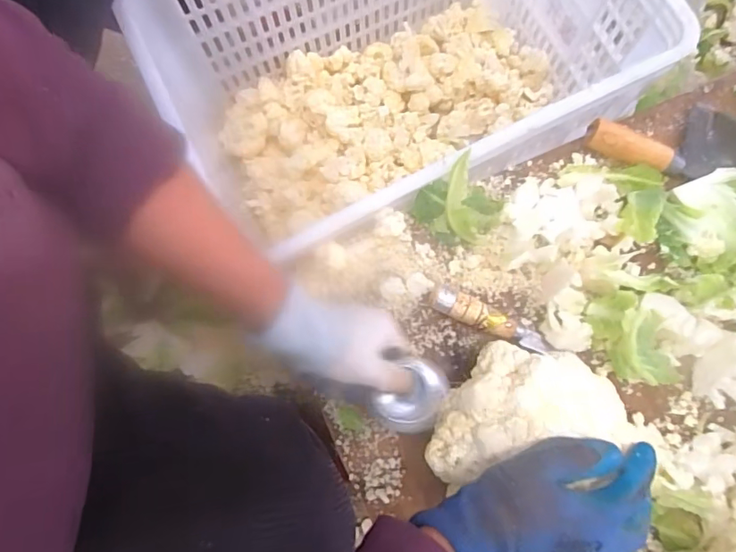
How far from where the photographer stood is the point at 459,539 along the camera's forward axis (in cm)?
33.3

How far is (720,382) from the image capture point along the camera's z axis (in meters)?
0.467

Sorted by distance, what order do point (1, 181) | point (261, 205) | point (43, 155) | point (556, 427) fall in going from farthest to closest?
point (261, 205), point (556, 427), point (43, 155), point (1, 181)

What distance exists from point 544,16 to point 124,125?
2.051ft

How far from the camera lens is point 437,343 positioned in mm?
495

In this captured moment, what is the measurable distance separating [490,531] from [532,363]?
0.440 feet

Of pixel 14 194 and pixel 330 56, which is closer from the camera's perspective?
pixel 14 194

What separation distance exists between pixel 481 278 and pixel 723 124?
30.4 centimetres

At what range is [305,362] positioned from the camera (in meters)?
0.390

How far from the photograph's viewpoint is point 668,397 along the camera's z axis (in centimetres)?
49.3

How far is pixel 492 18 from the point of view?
80.7 centimetres

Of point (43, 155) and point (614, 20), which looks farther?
point (614, 20)

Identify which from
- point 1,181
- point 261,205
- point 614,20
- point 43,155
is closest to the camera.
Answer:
point 1,181

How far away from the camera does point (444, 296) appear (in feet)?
1.582

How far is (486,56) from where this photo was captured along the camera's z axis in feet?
2.574

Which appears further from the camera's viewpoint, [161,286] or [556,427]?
[161,286]

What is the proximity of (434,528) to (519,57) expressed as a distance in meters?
0.690

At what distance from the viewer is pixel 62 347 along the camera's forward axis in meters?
0.260

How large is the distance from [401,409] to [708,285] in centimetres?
31.2

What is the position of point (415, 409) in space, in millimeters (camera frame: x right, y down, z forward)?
(41, 113, 432)

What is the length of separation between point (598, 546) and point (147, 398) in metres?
0.324

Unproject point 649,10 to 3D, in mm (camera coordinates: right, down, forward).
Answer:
(307, -289, 546)

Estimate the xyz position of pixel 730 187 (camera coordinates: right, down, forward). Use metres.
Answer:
(0.368, -0.090, 0.506)
